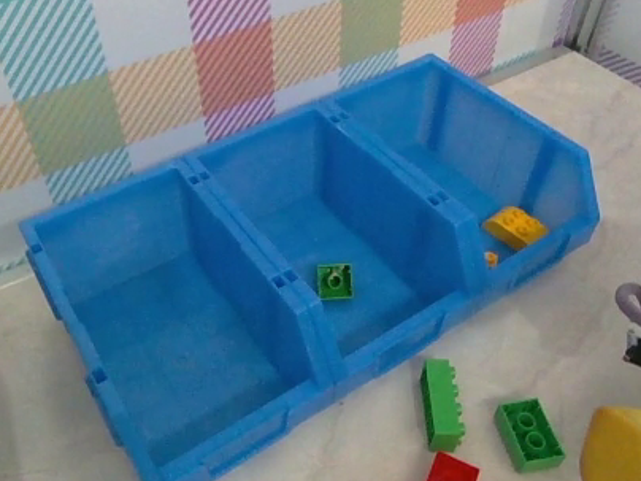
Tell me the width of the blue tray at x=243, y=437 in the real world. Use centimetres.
I'd put it at 24.8 centimetres.

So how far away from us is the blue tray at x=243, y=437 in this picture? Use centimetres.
That's 44.3 centimetres.

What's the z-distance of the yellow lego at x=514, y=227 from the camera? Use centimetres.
About 61.4 centimetres.

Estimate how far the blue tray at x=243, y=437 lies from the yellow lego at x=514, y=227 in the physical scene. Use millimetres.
Somewhere around 345 millimetres.

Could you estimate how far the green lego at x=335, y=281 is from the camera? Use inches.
That's 23.0 inches.

